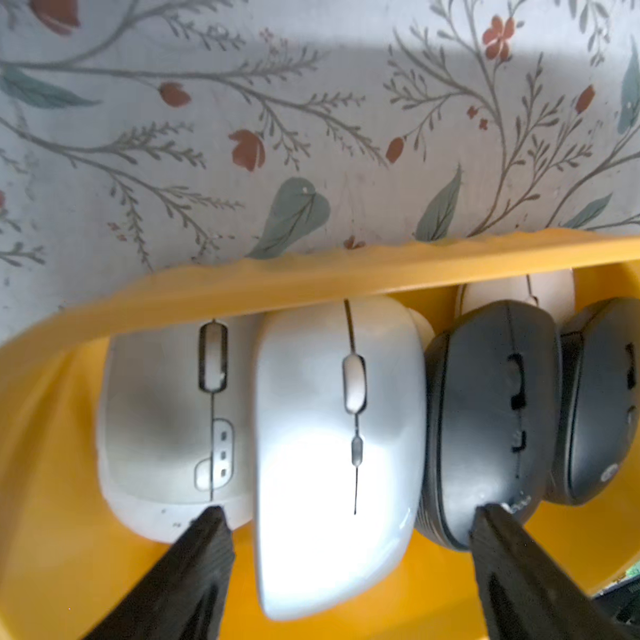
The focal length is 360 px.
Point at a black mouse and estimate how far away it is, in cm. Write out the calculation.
Location: (606, 336)
Edges: (591, 498), (607, 299)
Size in the image = √((607 - 591)² + (498 - 299)²) = 200 px
Physical size ≈ 8.0 cm
Distance from the camera = focal length · physical size / size in the image = 360 · 8.0 / 200 = 14.4 cm
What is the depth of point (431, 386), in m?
0.109
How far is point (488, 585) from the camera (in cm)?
8.7
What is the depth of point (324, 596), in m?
0.110
